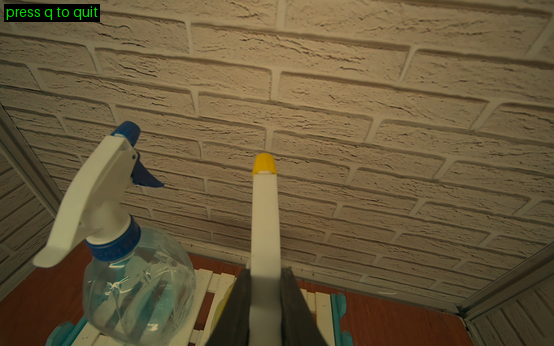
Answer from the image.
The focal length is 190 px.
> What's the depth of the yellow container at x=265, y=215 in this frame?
10.0cm
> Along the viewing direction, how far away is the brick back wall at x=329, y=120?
31.8cm
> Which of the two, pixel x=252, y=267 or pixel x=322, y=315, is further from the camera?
pixel x=322, y=315
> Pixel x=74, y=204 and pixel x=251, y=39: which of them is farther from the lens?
pixel x=251, y=39
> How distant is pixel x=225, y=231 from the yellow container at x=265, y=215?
46.6cm
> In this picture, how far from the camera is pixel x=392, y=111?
29.5cm
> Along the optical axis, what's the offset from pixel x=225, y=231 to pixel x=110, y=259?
-38.2cm
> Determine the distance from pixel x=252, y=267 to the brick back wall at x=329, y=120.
28.2cm
